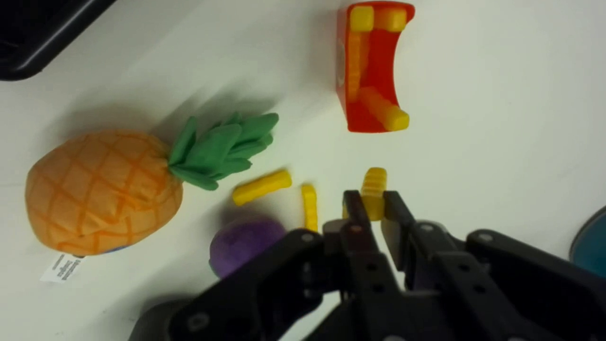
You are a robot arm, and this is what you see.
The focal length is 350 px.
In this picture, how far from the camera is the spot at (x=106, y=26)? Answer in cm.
Its depth is about 23.5 cm.
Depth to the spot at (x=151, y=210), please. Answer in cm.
It's roughly 22.8 cm from the lens.
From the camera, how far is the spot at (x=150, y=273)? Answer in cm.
It's roughly 34.0 cm from the lens.
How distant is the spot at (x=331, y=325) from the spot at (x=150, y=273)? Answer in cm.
Approximately 30.5 cm.
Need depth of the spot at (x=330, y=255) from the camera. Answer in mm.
Looks like 121 mm.
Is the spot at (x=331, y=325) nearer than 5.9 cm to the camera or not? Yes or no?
no
